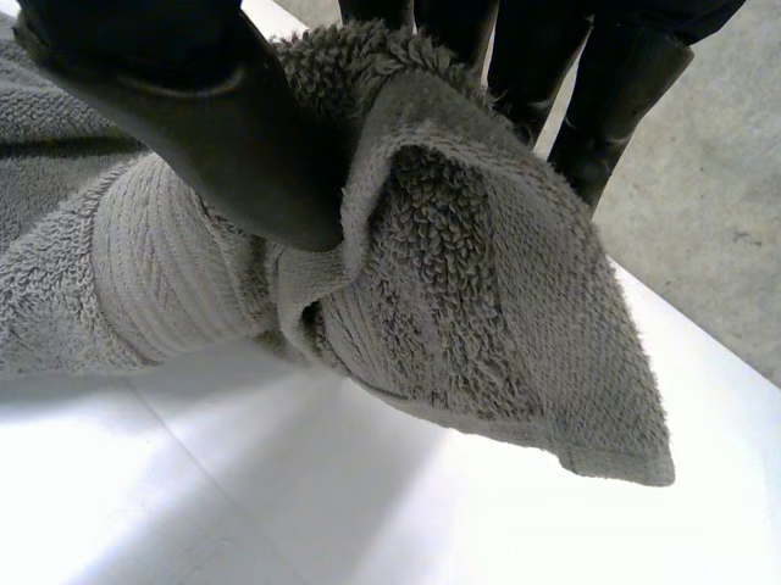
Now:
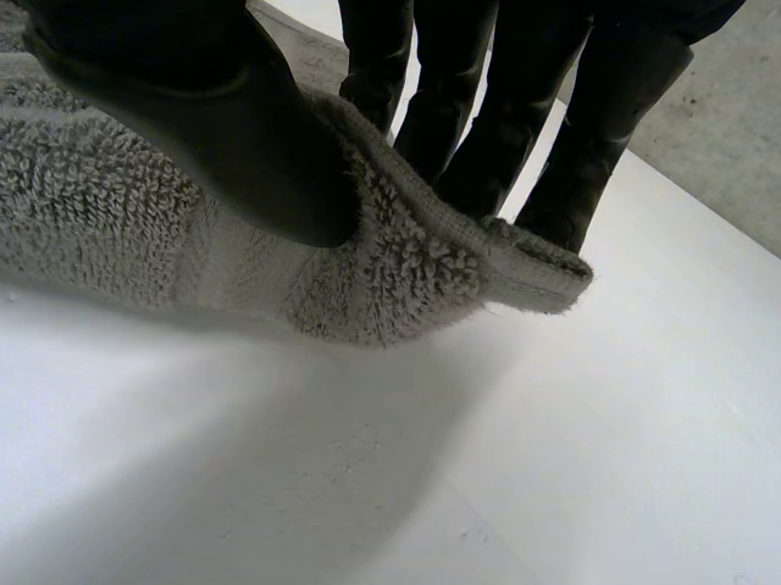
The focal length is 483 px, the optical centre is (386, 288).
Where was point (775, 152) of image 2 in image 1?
[644, 199]
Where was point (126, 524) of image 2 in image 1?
out of view
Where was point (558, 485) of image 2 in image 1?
[399, 556]
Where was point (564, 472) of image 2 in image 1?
[407, 542]
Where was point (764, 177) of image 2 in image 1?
[637, 219]
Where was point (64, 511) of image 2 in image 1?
out of view
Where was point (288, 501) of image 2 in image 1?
out of view
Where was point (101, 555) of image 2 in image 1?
out of view
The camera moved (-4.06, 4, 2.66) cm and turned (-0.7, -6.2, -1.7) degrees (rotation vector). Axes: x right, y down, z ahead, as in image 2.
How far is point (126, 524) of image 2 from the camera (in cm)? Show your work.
Same point in image 1: out of view, so can't triangulate
Depth by eye ≈ 12.4 cm
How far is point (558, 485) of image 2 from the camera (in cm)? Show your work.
Same point in image 1: (399, 556)
Lens distortion: small
With the camera's turn undone = (399, 556) rotated by (0.7, 6.2, 1.7) degrees = (443, 551)
Parallax in x = 443 - 558 = -115 px
Pixels from centre = 443 - 386 = 57 px
Depth = (focal length * move right - pixels from centre * move ahead) / parallax = (483 * (-4.06) - 57 * 2.66) / (-115) = (-1960.98 - 151.62) / (-115) = -2112.6 / (-115) = 18.4 cm
